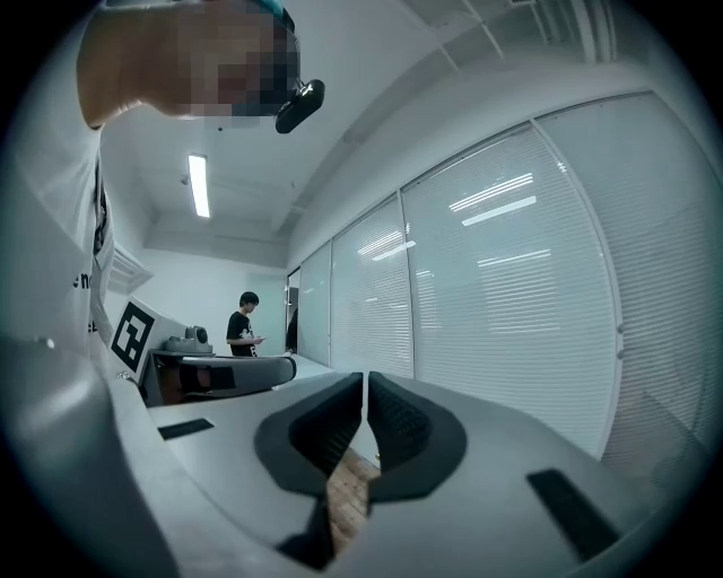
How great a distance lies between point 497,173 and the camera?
2.360ft

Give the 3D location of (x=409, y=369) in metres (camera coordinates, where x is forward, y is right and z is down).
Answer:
(1.037, 0.288, 0.523)

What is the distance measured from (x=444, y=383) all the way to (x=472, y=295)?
0.524 metres

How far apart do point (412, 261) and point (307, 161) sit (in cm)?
208.1

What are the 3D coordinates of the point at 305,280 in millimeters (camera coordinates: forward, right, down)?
(2607, -946, -149)

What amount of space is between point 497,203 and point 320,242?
6.846 ft

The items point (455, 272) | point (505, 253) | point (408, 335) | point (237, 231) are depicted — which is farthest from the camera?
point (237, 231)

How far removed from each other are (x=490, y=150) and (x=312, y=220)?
8.521ft

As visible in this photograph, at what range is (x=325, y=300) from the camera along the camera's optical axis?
6.569 ft

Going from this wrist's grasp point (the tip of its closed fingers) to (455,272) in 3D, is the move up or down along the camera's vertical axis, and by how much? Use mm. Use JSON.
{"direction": "up", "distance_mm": 151}

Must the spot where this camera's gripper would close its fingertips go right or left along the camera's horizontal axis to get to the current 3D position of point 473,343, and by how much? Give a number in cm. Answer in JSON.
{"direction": "right", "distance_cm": 56.9}

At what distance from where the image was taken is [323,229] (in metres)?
2.284

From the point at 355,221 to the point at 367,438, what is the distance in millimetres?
2081

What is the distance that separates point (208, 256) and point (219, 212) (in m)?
0.896

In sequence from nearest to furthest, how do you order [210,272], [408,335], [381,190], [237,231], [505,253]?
1. [505,253]
2. [408,335]
3. [381,190]
4. [210,272]
5. [237,231]

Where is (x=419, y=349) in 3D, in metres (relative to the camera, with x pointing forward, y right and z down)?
(1.011, 0.341, 0.374)

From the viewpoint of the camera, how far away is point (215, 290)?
2.558 metres

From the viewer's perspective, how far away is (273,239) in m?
3.476

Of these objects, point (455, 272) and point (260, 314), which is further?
point (260, 314)

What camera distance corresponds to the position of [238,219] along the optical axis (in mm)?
2955

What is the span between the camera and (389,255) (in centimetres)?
130.4

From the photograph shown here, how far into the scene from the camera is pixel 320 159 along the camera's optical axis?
192.5 cm

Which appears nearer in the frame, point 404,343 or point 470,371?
point 470,371

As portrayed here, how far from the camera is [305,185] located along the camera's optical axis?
2.366 m

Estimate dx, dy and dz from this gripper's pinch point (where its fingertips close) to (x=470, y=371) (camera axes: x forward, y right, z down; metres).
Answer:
(0.655, 0.558, 0.378)

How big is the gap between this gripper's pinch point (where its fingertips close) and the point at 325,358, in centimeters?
195.6
